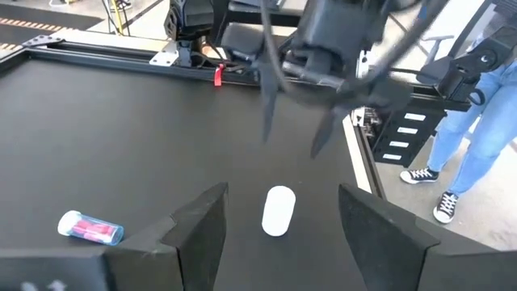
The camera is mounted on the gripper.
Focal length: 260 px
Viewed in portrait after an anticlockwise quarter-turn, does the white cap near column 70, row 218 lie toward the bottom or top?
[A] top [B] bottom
[B] bottom

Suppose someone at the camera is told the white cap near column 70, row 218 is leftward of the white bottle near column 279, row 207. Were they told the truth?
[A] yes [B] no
[A] yes

